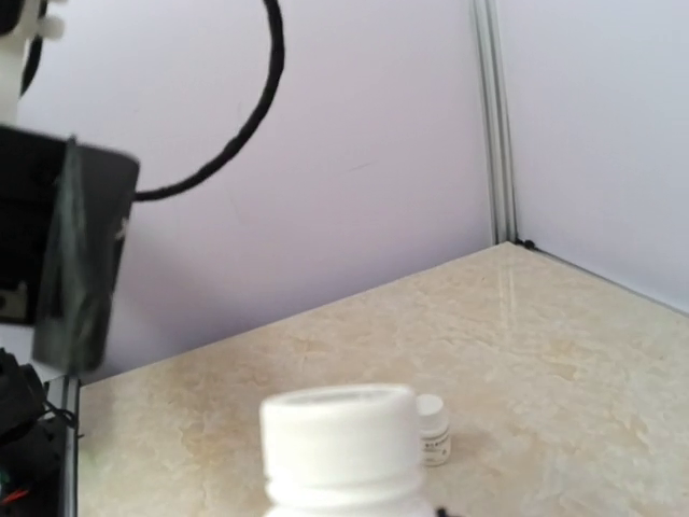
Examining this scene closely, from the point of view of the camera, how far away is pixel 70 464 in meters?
0.535

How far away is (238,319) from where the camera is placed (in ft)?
2.658

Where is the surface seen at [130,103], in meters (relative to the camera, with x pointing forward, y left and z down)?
(0.662, 0.266, -0.198)

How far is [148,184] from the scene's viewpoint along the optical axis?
70.1 cm

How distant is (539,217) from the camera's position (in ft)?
2.861

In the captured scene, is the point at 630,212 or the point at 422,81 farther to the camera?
the point at 422,81

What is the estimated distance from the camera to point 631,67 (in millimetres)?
613

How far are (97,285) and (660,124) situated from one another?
2.259 feet

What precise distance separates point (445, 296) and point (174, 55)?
488mm

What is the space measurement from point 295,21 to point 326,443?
28.75 inches

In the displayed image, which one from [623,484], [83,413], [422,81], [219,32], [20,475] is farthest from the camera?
[422,81]

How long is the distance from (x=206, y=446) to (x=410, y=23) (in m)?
0.646

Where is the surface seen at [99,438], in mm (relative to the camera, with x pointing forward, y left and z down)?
(580, 273, 205)

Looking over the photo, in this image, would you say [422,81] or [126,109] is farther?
[422,81]

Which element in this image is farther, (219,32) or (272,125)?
(272,125)

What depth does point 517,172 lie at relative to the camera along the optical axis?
892 mm

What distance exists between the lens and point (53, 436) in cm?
57.9

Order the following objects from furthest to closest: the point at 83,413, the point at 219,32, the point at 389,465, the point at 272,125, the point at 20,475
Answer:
the point at 272,125
the point at 219,32
the point at 83,413
the point at 20,475
the point at 389,465

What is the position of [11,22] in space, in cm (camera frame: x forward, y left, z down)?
(13.0, 9.0, -6.5)

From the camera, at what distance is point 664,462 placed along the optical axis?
0.411m

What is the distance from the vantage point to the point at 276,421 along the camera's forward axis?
8.1cm

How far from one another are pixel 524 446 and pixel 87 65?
2.132ft

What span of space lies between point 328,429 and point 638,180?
71.4 centimetres
